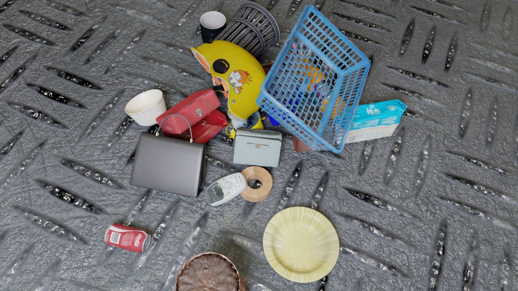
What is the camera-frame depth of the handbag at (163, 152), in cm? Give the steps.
Opposite edges: (171, 113), (171, 193)
Actual size parallel to the image plane ≈ 20.2 cm
Apparent size = 193 - 113 = 80 px
Focal length ≈ 370 px
Depth = focal length × actual size / apparent size = 370 × 20.2 / 80 = 93.4 cm
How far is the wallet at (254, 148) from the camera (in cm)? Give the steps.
Opposite edges: (233, 145), (281, 145)
Actual size parallel to the image plane ≈ 13.2 cm
Apparent size = 281 - 233 = 48 px
Depth = focal length × actual size / apparent size = 370 × 13.2 / 48 = 101.8 cm
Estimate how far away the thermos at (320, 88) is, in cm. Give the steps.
Opposite edges: (300, 64), (338, 115)
Actual size parallel to the image plane ≈ 19.4 cm
Apparent size = √((338 - 300)² + (115 - 64)²) = 64 px
Depth = focal length × actual size / apparent size = 370 × 19.4 / 64 = 112.2 cm
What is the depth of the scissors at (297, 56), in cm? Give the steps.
Opposite edges: (298, 39), (298, 75)
Actual size parallel to the image plane ≈ 12.0 cm
Apparent size = 75 - 39 = 36 px
Depth = focal length × actual size / apparent size = 370 × 12.0 / 36 = 123.3 cm
